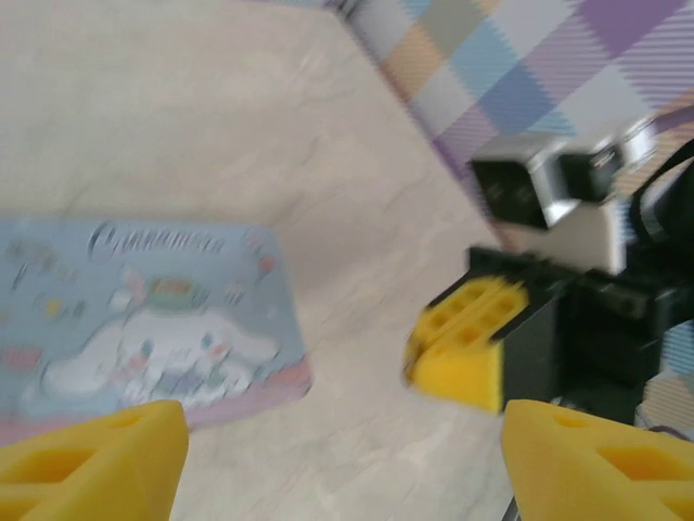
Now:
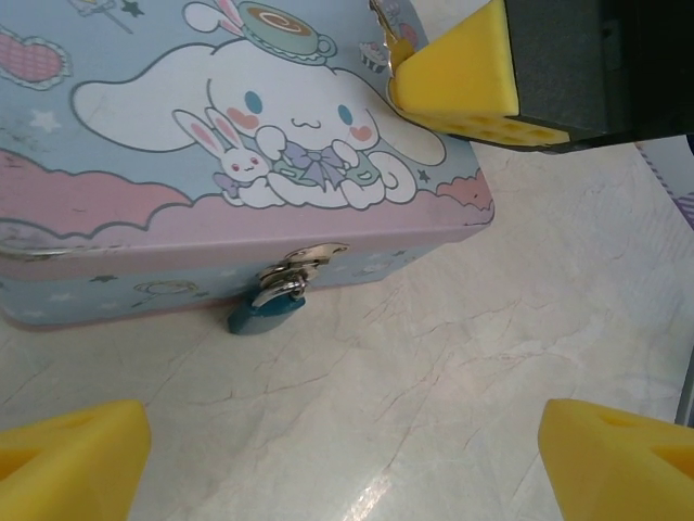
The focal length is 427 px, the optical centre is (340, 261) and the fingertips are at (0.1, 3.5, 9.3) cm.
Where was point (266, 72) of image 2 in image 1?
[157, 325]
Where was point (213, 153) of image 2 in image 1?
[119, 387]
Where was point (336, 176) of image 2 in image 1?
[195, 385]
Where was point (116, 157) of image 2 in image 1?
[65, 402]
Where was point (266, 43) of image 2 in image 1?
[159, 306]
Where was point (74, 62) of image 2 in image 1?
[45, 352]
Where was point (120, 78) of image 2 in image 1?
[69, 355]
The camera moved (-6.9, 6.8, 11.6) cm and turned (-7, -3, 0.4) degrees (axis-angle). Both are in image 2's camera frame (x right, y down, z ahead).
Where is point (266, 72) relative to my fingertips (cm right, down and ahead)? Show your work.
Match in image 1: (157, 325)
Lens distortion: small
With the camera's turn undone = (157, 325) rotated by (7, 3, -0.4) degrees = (185, 273)
Shift in y = 273 - 72 = 201 px
Pixels from centre = 273 - 261 = 12 px
Depth = (focal length × move down - pixels from centre × move ahead) / shift = (427 × 6.8 - 12 × 11.6) / 201 = (2903.6 - 139.2) / 201 = 2764.4 / 201 = 13.8 cm
Right of the camera = (x - centre x) × depth / focal length = (266 - 340) × 13.8 / 427 = -2.4 cm
Down from the camera = (y - centre y) × depth / focal length = (72 - 261) × 13.8 / 427 = -6.1 cm
From the fingertips = (right, down, depth) - fingertips = (-2.4, -6.1, 13.8) - (0.1, 3.5, 9.3) = (-2.5, -9.6, 4.5) cm
Between the fingers? no
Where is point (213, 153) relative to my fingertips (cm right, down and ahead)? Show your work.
Match in image 1: (119, 387)
Lens distortion: small
With the camera's turn undone = (119, 387) rotated by (7, 3, -0.4) degrees = (153, 331)
Shift in y = 331 - 153 = 178 px
Pixels from centre = 331 - 261 = 70 px
Depth = (focal length × move down - pixels from centre × move ahead) / shift = (427 × 6.8 - 70 × 11.6) / 178 = (2903.6 - 812) / 178 = 2091.6 / 178 = 11.8 cm
Right of the camera = (x - centre x) × depth / focal length = (213 - 340) × 11.8 / 427 = -3.5 cm
Down from the camera = (y - centre y) × depth / focal length = (153 - 261) × 11.8 / 427 = -3.0 cm
From the fingertips = (right, down, depth) - fingertips = (-3.5, -3.0, 11.8) - (0.1, 3.5, 9.3) = (-3.6, -6.5, 2.5) cm
Between the fingers? no
